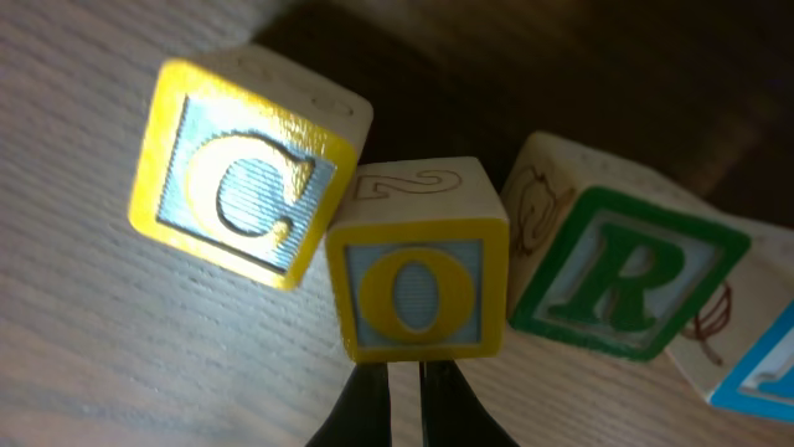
The real-world width of the yellow-topped block at x=257, y=128 is close to 2.9 centimetres.
The scene depth at the yellow-topped block at x=257, y=128 is 5.7 centimetres.
